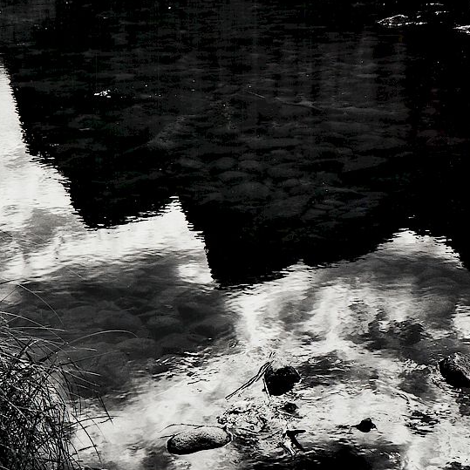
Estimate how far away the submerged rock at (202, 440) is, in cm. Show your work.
Edges: (165, 446), (229, 433)
Actual size ≈ 26.6 cm
Size in pixels = √((229 − 165)² + (446 − 433)²) = 65 px
Focal length ≈ 850 px
Distance = focal length × actual size ÷ size in pixels = 850 × 26.6 ÷ 65 = 347.8 cm
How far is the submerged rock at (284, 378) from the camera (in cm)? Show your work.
Edges: (263, 380), (300, 380)
Actual size ≈ 16.8 cm
Size in pixels = 300 − 263 = 37 px
Distance = focal length × actual size ÷ size in pixels = 850 × 16.8 ÷ 37 = 385.9 cm
